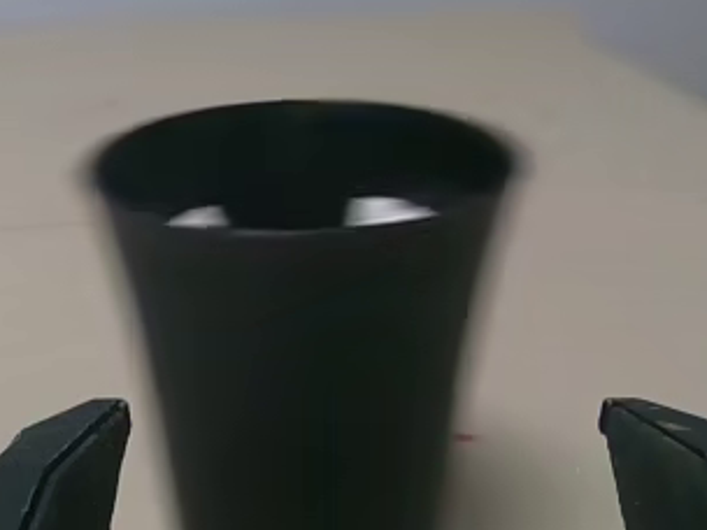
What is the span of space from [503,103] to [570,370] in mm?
393

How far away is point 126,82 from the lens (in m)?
0.765

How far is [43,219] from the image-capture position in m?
0.475

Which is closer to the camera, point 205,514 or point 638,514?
point 638,514

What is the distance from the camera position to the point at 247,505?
0.175 metres

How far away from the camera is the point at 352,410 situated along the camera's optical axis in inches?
6.44

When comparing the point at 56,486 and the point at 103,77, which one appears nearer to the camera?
the point at 56,486

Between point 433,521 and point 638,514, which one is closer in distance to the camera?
point 638,514

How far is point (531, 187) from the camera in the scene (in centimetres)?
52.0

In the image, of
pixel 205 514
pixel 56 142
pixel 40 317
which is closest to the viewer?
pixel 205 514

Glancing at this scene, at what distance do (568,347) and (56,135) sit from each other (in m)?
0.410

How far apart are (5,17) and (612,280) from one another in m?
1.180

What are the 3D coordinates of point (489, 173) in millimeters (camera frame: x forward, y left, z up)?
(182, -26, 17)

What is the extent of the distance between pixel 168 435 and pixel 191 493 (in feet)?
0.045

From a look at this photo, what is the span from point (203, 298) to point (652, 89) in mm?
648

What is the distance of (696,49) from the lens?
1.552 meters

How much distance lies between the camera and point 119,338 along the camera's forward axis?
1.160ft

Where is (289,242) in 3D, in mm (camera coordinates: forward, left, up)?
(143, 10, 3)

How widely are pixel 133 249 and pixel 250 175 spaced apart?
64mm

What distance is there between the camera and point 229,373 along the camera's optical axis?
159 mm

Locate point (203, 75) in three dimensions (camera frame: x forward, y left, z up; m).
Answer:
(0.789, 0.128, 0.159)

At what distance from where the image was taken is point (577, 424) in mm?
304

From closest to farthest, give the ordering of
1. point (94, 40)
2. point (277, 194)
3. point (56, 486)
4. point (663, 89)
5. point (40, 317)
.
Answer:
point (56, 486) → point (277, 194) → point (40, 317) → point (663, 89) → point (94, 40)
